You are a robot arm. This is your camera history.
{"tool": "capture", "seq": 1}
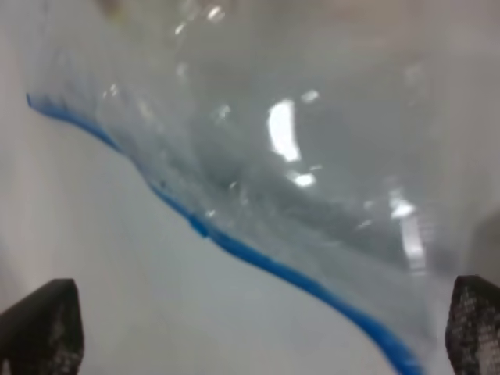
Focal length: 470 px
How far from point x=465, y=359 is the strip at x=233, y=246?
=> About 12.8 cm
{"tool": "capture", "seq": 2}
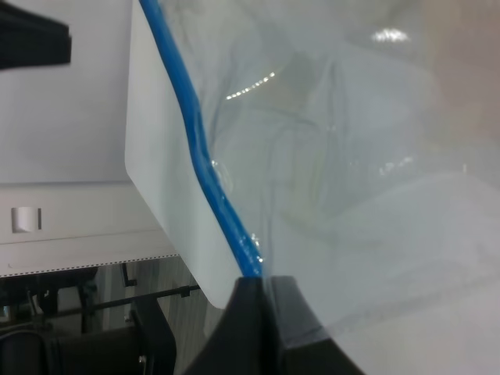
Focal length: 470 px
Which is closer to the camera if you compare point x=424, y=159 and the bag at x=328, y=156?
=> Point x=424, y=159
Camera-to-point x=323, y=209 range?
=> About 34.5 cm
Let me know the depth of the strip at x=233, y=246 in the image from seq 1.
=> About 22.8 cm
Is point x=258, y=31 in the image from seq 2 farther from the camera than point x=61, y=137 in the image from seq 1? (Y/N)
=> Y
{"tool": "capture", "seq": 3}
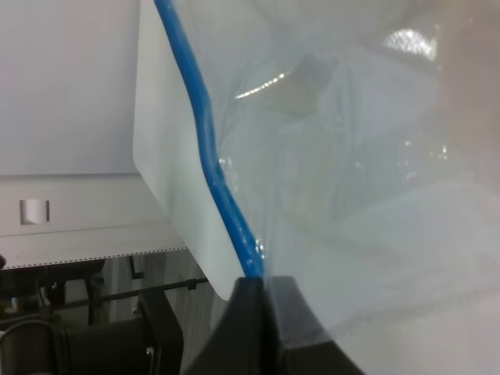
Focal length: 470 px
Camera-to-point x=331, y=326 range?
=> About 32.7 cm
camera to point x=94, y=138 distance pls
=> About 80.3 cm
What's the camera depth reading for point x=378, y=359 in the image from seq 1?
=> About 18.0 cm
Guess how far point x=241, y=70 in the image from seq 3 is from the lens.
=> About 42.7 cm
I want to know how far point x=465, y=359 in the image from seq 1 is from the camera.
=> About 11.7 cm
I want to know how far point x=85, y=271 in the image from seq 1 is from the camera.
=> About 36.7 cm
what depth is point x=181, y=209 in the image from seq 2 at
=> About 56.3 cm
